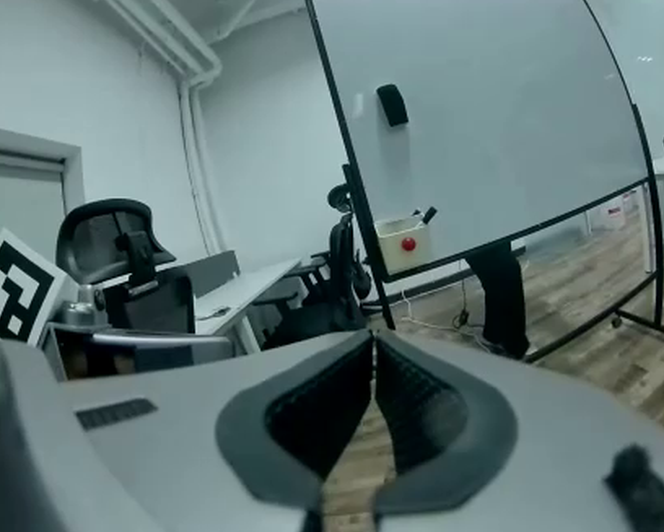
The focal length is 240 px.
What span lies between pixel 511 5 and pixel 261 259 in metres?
2.644

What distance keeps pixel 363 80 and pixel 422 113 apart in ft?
0.608

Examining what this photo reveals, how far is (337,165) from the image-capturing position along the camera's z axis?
225.7 cm

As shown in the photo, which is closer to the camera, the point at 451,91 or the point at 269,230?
the point at 451,91

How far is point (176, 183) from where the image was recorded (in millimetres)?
1953

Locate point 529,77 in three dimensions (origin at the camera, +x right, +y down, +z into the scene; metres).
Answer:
(0.598, -0.557, 0.454)

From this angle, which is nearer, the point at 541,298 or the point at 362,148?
the point at 362,148

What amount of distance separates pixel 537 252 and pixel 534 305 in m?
1.102

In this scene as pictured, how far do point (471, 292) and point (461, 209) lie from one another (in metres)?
1.850

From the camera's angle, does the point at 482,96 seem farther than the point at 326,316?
No

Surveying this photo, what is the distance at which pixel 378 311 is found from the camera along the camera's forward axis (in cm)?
244.4

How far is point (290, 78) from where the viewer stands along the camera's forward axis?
82.14 inches

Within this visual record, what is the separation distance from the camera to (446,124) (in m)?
0.533

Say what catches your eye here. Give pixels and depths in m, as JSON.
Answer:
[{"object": "dark marker", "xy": [430, 215], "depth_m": 0.495}]

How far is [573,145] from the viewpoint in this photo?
19.09 inches

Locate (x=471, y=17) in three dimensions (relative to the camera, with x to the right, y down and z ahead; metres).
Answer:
(0.409, -0.753, 0.430)

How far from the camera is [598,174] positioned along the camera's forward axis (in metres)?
0.492

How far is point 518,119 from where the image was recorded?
497 millimetres
